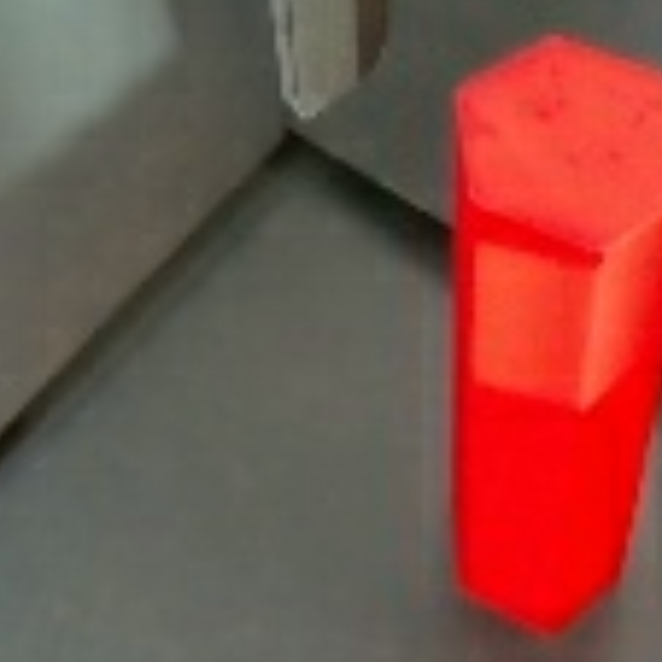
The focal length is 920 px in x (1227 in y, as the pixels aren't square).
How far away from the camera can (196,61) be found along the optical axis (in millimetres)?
319

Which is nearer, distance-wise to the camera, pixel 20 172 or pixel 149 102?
pixel 20 172

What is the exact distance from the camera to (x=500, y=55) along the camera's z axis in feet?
0.97

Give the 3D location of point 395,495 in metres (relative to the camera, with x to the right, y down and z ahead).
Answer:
(0.018, 0.035, 0.259)

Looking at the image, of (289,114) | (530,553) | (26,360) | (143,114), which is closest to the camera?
(530,553)

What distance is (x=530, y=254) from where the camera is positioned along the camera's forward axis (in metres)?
0.17

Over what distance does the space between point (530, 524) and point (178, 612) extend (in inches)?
3.79

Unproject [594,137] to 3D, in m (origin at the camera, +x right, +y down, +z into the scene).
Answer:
(0.051, -0.028, 0.176)

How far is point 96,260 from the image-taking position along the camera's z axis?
29.5 centimetres

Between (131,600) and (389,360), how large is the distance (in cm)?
9.3

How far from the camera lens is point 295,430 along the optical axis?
27.5 centimetres

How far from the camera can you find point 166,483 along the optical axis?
0.27 meters

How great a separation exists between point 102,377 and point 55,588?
0.06m

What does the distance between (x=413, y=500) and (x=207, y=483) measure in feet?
0.19

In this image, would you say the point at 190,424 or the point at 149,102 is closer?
the point at 190,424

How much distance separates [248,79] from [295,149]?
0.088 ft

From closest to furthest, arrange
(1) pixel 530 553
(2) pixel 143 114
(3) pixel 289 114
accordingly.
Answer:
1. (1) pixel 530 553
2. (2) pixel 143 114
3. (3) pixel 289 114

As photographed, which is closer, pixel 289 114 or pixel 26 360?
pixel 26 360

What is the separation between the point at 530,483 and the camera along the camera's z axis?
202 millimetres

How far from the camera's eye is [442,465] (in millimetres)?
263

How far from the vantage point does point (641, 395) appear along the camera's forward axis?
0.19 metres

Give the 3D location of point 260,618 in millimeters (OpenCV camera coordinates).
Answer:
(-18, 57, 242)

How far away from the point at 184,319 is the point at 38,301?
0.04m
